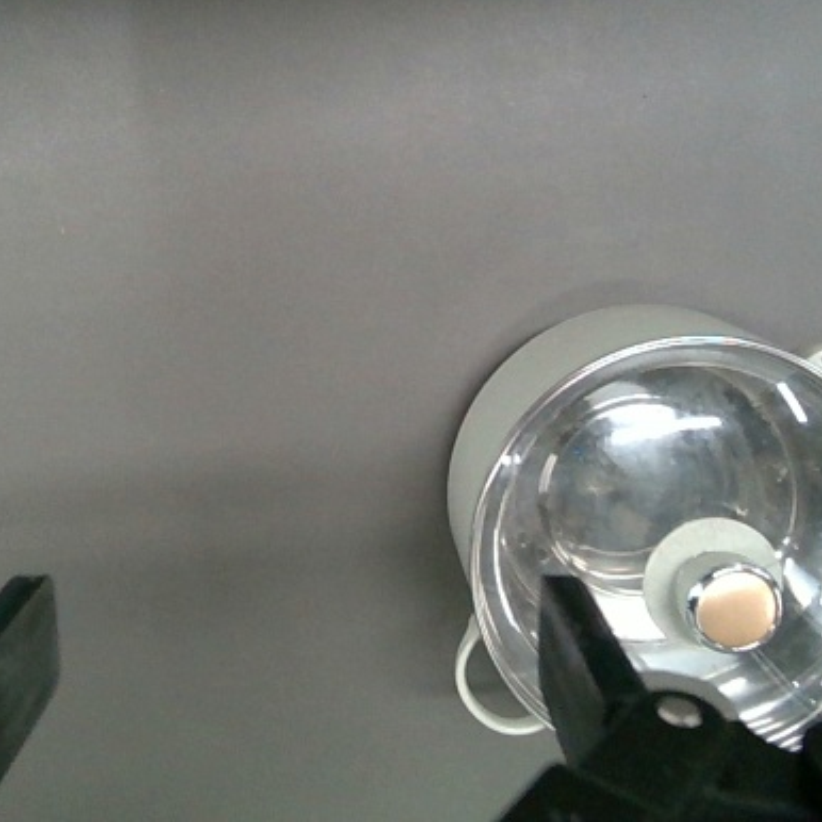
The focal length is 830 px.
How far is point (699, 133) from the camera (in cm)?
54.6
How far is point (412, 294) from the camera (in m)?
0.566
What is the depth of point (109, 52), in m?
0.558
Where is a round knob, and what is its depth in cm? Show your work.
Pixel: (735, 603)
Opposite edges: (704, 574), (768, 638)
Size in pixels = sqrt((768 - 704)^2 + (638 - 574)^2) = 91 px
Physical size ≈ 4.1 cm
Depth = focal length * physical size / size in pixels = 830 * 4.1 / 91 = 37.4 cm
